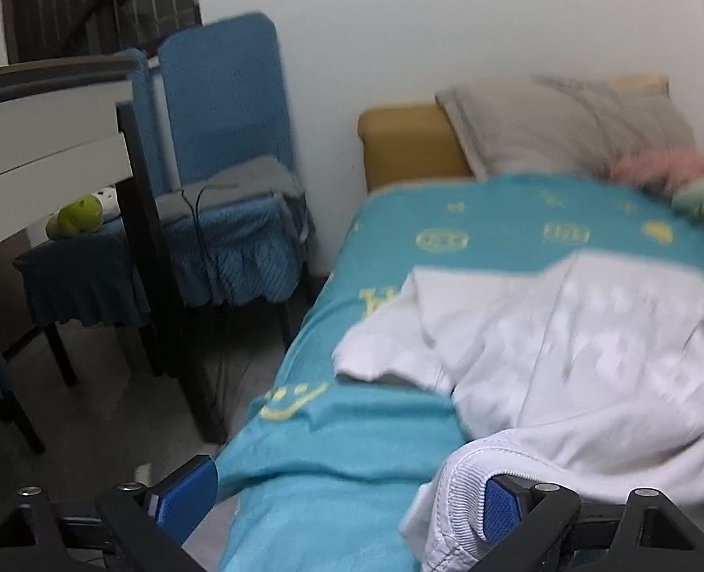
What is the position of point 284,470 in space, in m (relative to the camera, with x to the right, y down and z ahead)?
(-0.048, 0.131, 0.305)

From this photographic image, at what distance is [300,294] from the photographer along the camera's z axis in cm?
133.9

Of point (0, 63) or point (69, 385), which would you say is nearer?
point (69, 385)

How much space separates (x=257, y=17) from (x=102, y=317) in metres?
0.93

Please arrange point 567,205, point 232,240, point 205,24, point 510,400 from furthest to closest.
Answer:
1. point 205,24
2. point 232,240
3. point 567,205
4. point 510,400

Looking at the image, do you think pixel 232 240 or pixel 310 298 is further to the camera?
pixel 310 298

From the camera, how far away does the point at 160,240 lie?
28.47 inches

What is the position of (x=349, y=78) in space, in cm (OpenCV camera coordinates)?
(-0.4, -58.3, 118.8)

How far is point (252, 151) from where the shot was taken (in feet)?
4.13

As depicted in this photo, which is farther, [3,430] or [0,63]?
[0,63]

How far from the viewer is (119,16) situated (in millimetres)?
1243

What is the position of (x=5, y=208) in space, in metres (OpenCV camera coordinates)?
(-0.383, -0.103, 0.401)

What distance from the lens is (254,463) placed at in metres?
0.32

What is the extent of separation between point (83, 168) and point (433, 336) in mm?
500

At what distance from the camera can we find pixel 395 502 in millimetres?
258

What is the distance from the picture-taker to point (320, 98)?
1226 millimetres

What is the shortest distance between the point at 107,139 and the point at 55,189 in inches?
5.25

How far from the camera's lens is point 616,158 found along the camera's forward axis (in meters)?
0.94

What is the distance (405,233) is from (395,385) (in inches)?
15.44

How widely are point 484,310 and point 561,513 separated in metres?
0.32

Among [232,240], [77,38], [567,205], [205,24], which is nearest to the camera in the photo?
[567,205]

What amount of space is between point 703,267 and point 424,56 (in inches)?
35.13

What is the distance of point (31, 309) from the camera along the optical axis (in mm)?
1051
